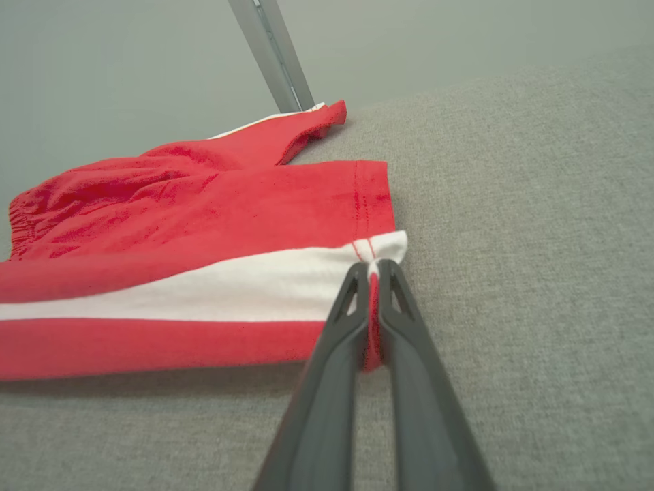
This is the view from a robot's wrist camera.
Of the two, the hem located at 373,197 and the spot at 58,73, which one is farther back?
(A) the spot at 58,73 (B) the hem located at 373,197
A
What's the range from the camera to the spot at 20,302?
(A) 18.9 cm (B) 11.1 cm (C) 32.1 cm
A
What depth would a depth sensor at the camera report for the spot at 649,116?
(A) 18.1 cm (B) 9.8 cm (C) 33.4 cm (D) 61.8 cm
A
